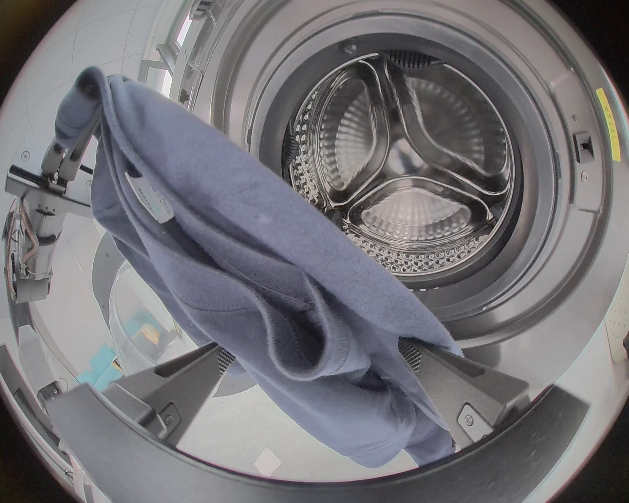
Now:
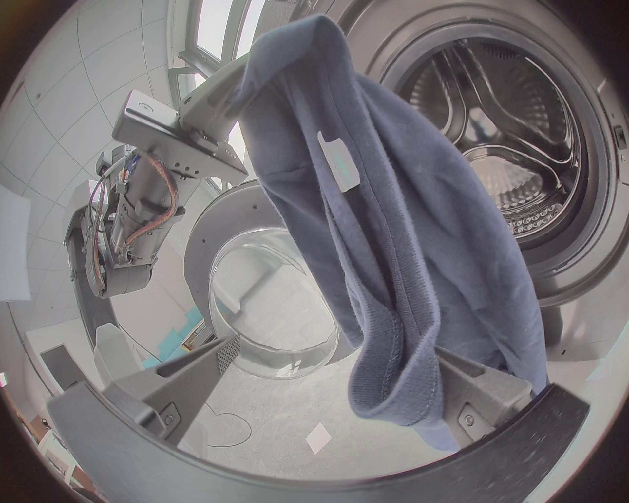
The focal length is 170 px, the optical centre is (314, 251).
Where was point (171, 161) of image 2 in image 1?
moved
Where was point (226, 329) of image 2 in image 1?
[129, 349]
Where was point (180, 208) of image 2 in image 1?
[54, 235]
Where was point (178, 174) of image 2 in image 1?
moved
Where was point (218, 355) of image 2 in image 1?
on the gripper
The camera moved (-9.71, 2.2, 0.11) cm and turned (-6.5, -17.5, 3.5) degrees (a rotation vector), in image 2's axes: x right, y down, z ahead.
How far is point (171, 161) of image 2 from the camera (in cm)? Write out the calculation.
In image 1: it moved, so can't triangulate
Estimated depth: about 7.5 cm
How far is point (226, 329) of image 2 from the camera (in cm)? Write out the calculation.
In image 1: (129, 349)
Lens distortion: too large to triangulate
Estimated depth: about 32.7 cm
